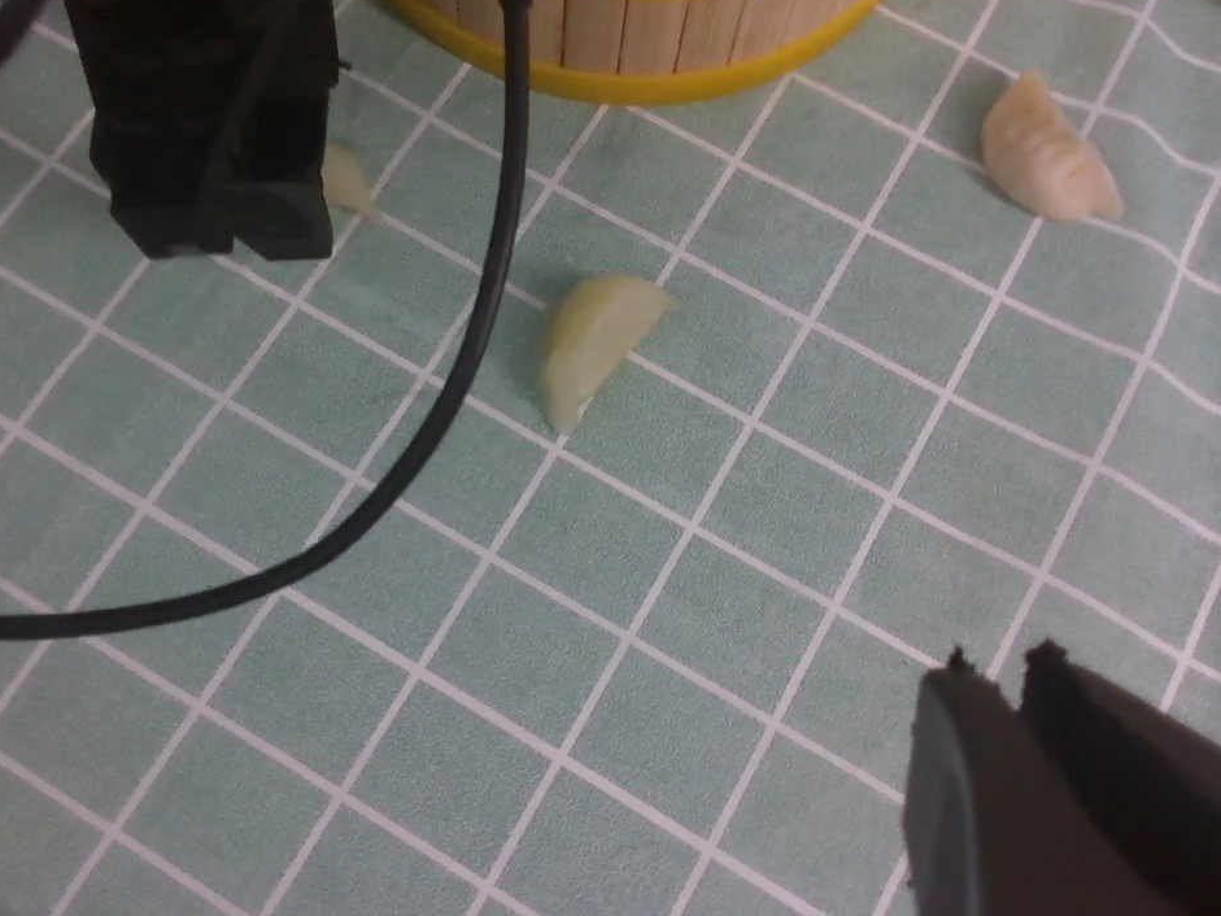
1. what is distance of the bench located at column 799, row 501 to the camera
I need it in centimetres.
36.2 centimetres
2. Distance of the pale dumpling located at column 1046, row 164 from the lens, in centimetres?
37.9 centimetres
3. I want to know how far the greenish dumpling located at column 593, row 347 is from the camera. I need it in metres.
0.357 metres
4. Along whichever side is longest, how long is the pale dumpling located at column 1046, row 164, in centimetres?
4.8 centimetres
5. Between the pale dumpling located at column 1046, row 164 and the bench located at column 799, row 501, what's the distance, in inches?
5.4 inches
